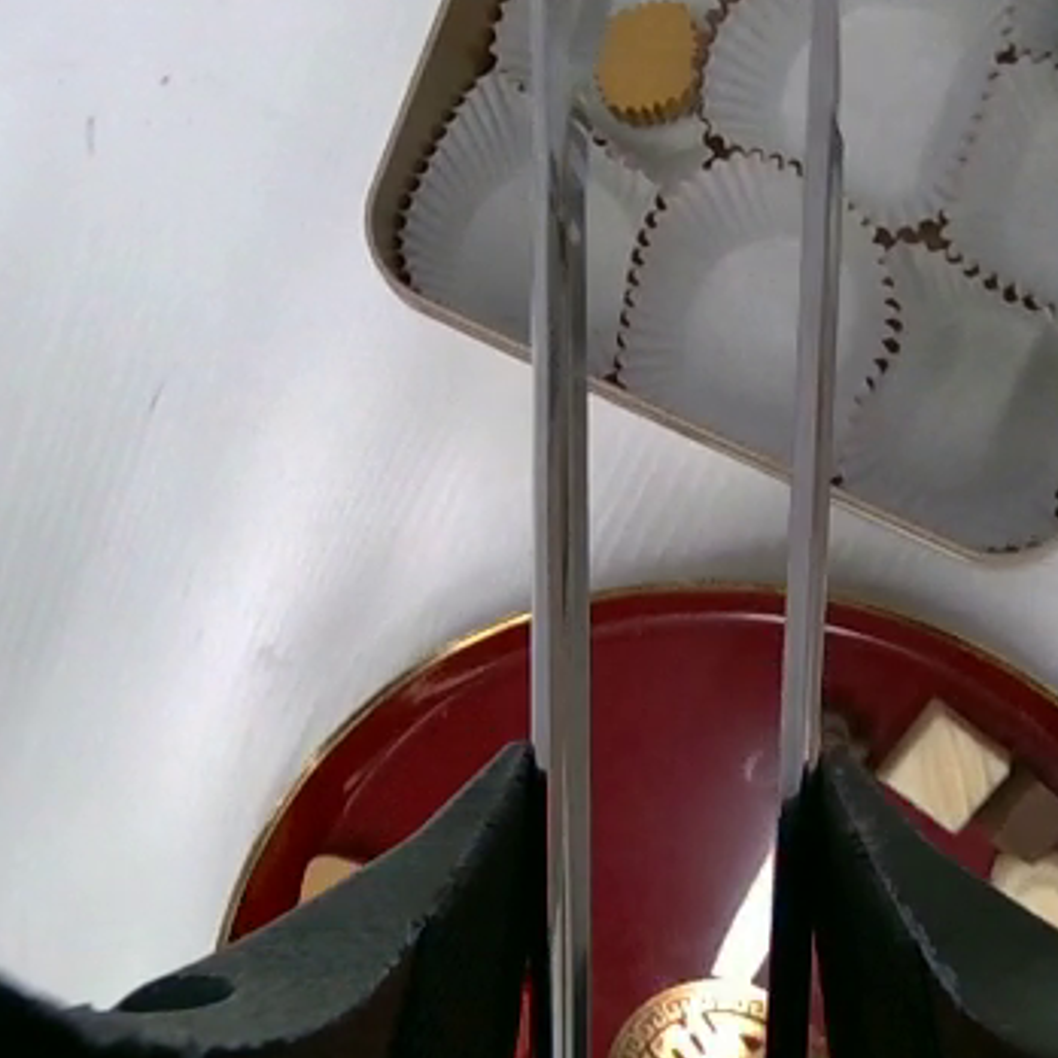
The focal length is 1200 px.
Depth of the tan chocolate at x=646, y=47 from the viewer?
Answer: Depth: 30.4 centimeters.
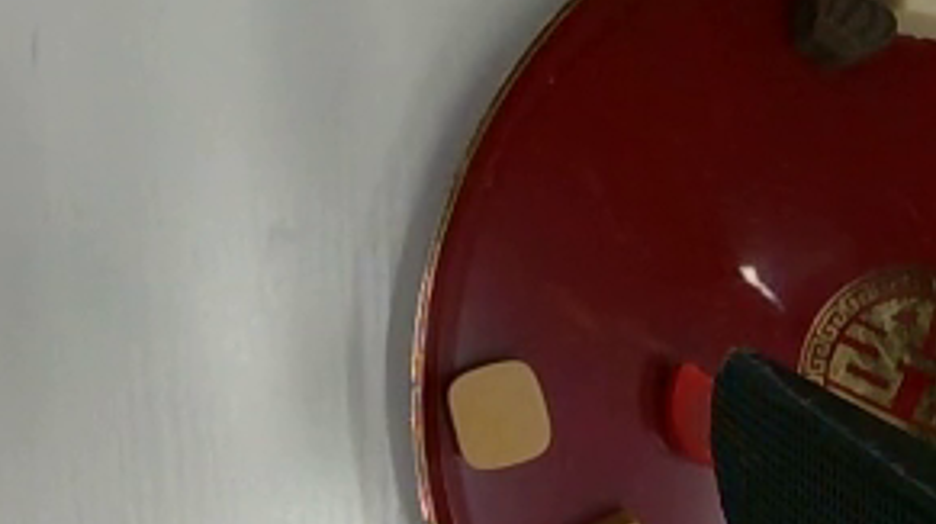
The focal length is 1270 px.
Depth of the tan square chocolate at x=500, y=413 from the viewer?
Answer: Depth: 33.9 centimeters.
